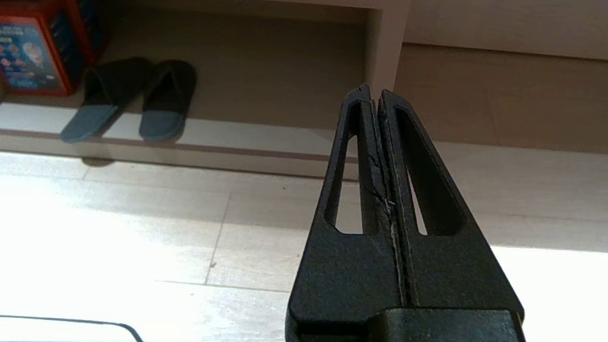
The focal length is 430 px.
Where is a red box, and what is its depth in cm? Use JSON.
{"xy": [24, 28], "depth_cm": 83.1}
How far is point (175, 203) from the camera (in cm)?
84.7
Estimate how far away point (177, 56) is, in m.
1.053
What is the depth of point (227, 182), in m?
0.890
